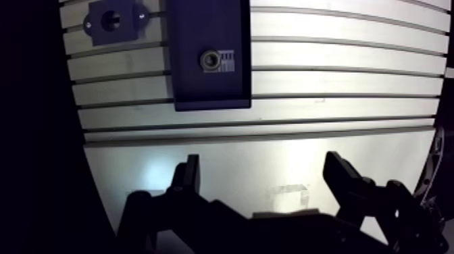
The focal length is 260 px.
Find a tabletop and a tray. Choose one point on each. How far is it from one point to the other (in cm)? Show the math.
Tabletop: pixel (351, 81), depth: about 43.0 cm
Tray: pixel (203, 28), depth: about 38.7 cm
Difference across the image: about 28.1 cm
Depth difference = 43.0 - 38.7 = 4.3 cm
Straight-line distance = sqrt(difference across the image^2 + depth difference^2) = sqrt(28.1^2 + 4.3^2) = 28.4 cm
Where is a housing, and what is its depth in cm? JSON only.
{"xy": [111, 21], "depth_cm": 37.6}
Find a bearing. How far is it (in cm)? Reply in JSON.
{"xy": [209, 60], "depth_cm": 40.8}
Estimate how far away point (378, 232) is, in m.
0.604
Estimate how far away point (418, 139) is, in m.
0.471
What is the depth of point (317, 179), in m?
0.512
